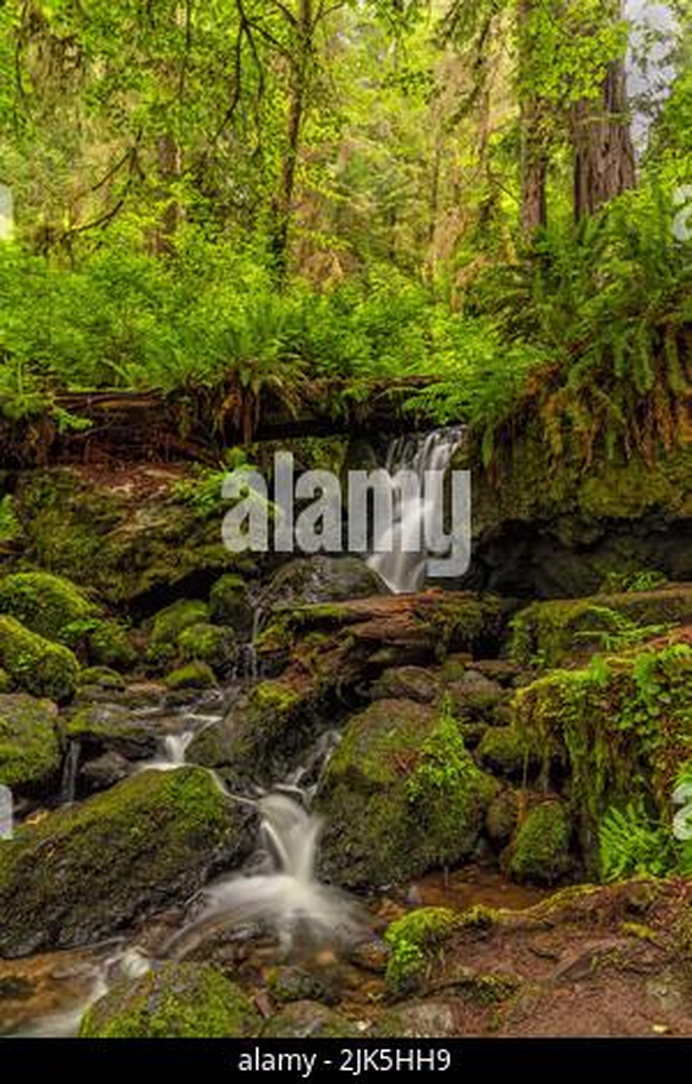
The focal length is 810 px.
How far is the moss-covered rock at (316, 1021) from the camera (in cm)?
263.8
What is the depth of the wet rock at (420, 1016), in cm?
274.8
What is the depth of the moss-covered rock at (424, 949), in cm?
327.9
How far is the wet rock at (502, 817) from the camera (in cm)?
461.7
